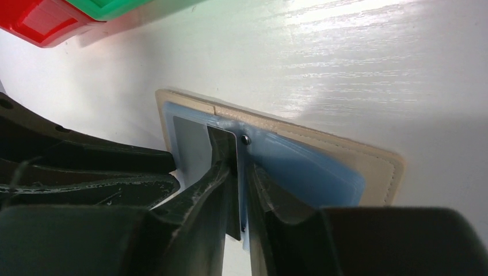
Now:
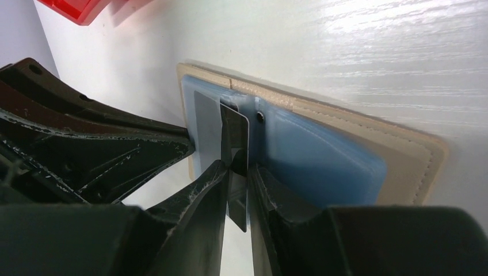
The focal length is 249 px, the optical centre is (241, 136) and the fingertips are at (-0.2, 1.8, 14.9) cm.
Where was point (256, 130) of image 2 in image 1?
[242, 151]
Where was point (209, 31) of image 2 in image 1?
[192, 65]
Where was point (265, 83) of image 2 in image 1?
[249, 110]
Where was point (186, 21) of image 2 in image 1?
[167, 54]
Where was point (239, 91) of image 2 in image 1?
[223, 117]
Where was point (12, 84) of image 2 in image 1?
out of view
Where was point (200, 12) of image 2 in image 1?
[183, 47]
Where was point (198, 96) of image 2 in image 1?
[182, 121]
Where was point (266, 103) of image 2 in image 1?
[252, 127]
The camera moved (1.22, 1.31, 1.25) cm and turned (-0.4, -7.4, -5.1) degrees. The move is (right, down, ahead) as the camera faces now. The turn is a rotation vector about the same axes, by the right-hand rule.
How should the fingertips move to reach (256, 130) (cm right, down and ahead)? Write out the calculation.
In image 1: (242, 151)
Lens distortion: small
Corrected for the turn = (242, 151) rotated by (0.4, 7.4, 5.1) degrees = (273, 151)
Disparity in y = 151 - 130 = 21 px
Pixels from centre = 151 - 136 = 15 px
Depth = (focal length * move down - pixels from centre * move ahead) / disparity = (249 * 1.31 - 15 * 1.25) / 21 = (326.19 - 18.75) / 21 = 307.44 / 21 = 14.6 cm
Right of the camera = (x - centre x) * depth / focal length = (256 - 241) * 14.6 / 249 = 0.9 cm
Down from the camera = (y - centre y) * depth / focal length = (130 - 136) * 14.6 / 249 = -0.4 cm
Offset = (right, down, depth) - fingertips = (0.9, -0.4, 14.6) - (-0.2, 1.8, 14.9) = (1.1, -2.2, -0.3) cm
Would closing now pinch that exact spot? maybe
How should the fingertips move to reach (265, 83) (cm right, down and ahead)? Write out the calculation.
In image 1: (249, 110)
Lens distortion: small
Corrected for the turn = (249, 110) rotated by (0.4, 7.4, 5.1) degrees = (284, 110)
Disparity in y = 110 - 83 = 27 px
Pixels from centre = 110 - 136 = -26 px
Depth = (focal length * move down - pixels from centre * move ahead) / disparity = (249 * 1.31 - (-26) * 1.25) / 27 = (326.19 - (-32.5)) / 27 = 358.69 / 27 = 13.3 cm
Right of the camera = (x - centre x) * depth / focal length = (265 - 241) * 13.3 / 249 = 1.3 cm
Down from the camera = (y - centre y) * depth / focal length = (83 - 136) * 13.3 / 249 = -2.8 cm
Offset = (right, down, depth) - fingertips = (1.3, -2.8, 13.3) - (-0.2, 1.8, 14.9) = (1.5, -4.6, -1.6) cm
Would closing now pinch that exact spot? no
